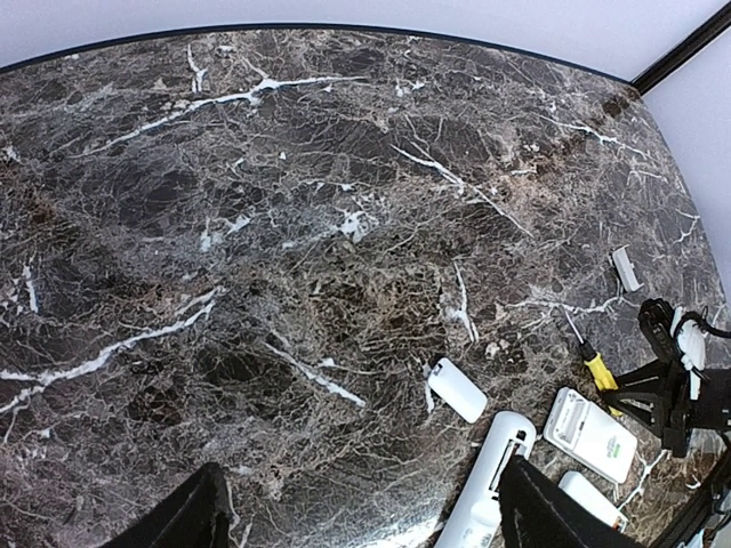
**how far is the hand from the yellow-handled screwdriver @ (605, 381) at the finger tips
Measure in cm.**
Roughly 35.6 cm

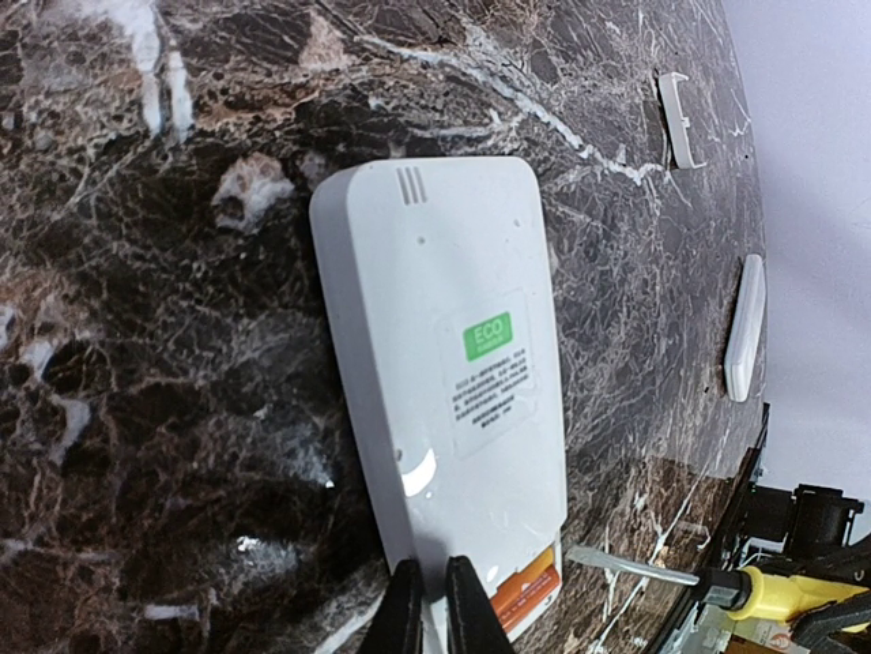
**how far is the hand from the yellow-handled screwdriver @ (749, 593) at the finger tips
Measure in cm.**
Roughly 10.9 cm

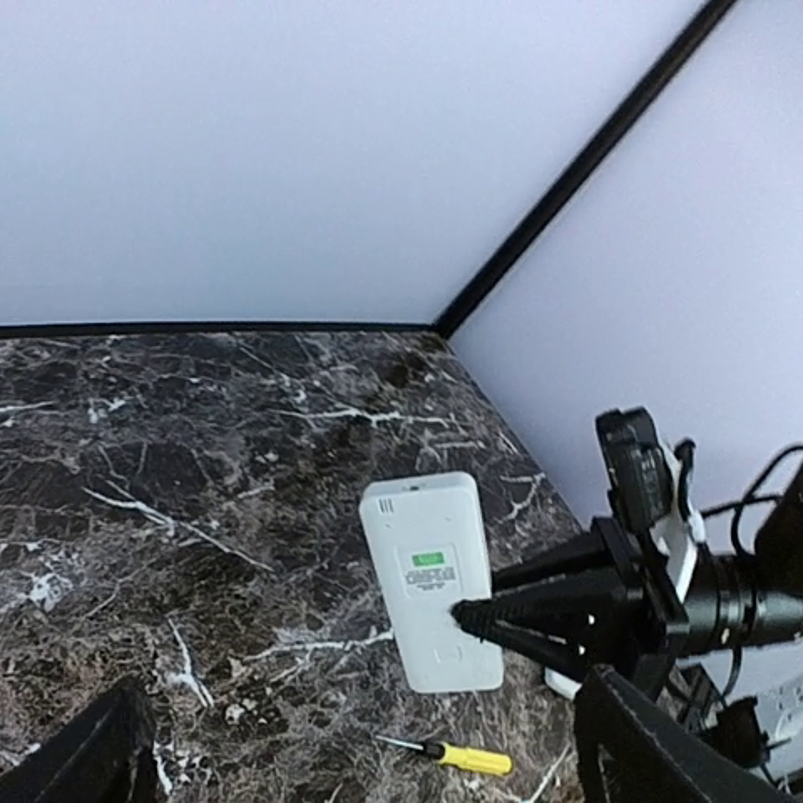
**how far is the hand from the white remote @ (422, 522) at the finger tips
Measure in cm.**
Roughly 17.0 cm

